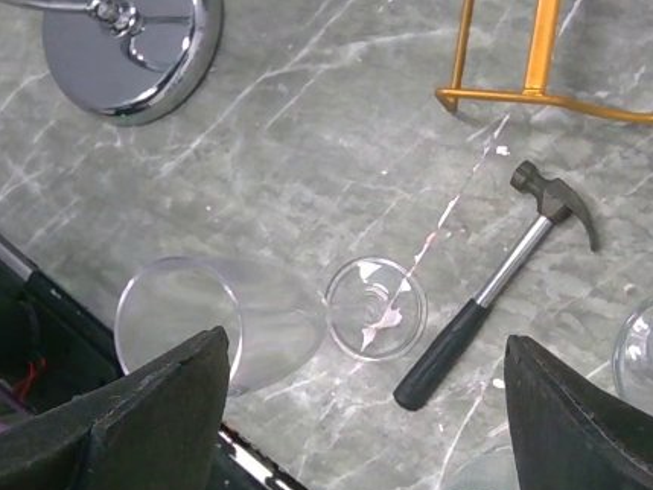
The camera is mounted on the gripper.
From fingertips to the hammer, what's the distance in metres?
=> Approx. 0.260 m.
